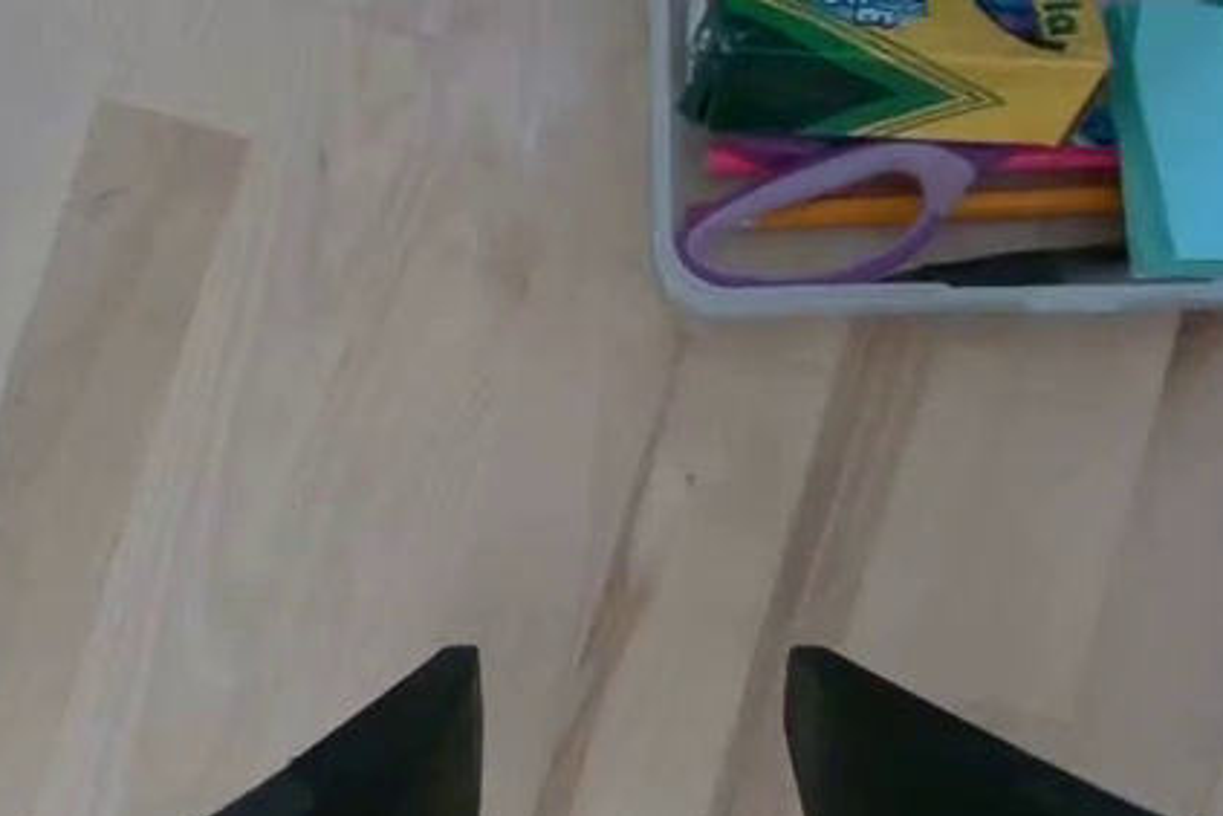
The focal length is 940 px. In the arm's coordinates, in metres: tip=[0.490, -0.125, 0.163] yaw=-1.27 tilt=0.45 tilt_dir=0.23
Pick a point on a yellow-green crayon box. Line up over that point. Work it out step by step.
Yellow-green crayon box: pixel (929, 70)
Spot straight below the gripper: (572, 650)
Error right in the image ≈ 0.088 m
Error up in the image ≈ 0.146 m
Image right, in the arm's axes = (cos(yaw), sin(yaw)) = (cos(-1.27), sin(-1.27)) = (0.296, -0.955)
Image up, in the arm's axes = (-sin(yaw), cos(yaw)) = (0.955, 0.296)
Move = error right × image right + error up × image up = 0.088 × (0.296, -0.955) + 0.146 × (0.955, 0.296) = (0.165, -0.041) m
Target = tip + move = (0.490, -0.125) + (0.165, -0.041) = (0.655, -0.166) m
Distance to move = √(0.165² + (-0.041)²) = 0.170 m
Lined up already (within 0.02 m)? 0.170 ≥ 0.02, so no
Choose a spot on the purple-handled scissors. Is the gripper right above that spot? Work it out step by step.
Purple-handled scissors: pixel (831, 169)
Spot straight below the gripper: (572, 650)
Error right in the image ≈ 0.070 m
Error up in the image ≈ 0.132 m
Image right, in the arm's axes = (cos(yaw), sin(yaw)) = (cos(-1.27), sin(-1.27)) = (0.296, -0.955)
Image up, in the arm's axes = (-sin(yaw), cos(yaw)) = (0.955, 0.296)
Move = error right × image right + error up × image up = 0.070 × (0.296, -0.955) + 0.132 × (0.955, 0.296) = (0.147, -0.028) m
Target = tip + move = (0.490, -0.125) + (0.147, -0.028) = (0.637, -0.153) m
Distance to move = √(0.147² + (-0.028)²) = 0.150 m
Lined up (within 0.02 m)? 0.150 ≥ 0.02, so no
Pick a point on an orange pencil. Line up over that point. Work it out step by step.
Orange pencil: pixel (1082, 201)
Spot straight below the gripper: (572, 650)
Error right in the image ≈ 0.145 m
Error up in the image ≈ 0.128 m
Image right, in the arm's axes = (cos(yaw), sin(yaw)) = (cos(-1.27), sin(-1.27)) = (0.296, -0.955)
Image up, in the arm's axes = (-sin(yaw), cos(yaw)) = (0.955, 0.296)
Move = error right × image right + error up × image up = 0.145 × (0.296, -0.955) + 0.128 × (0.955, 0.296) = (0.165, -0.101) m
Target = tip + move = (0.490, -0.125) + (0.165, -0.101) = (0.655, -0.226) m
Distance to move = √(0.165² + (-0.101)²) = 0.193 m
Lined up already (within 0.02 m)? 0.193 ≥ 0.02, so no
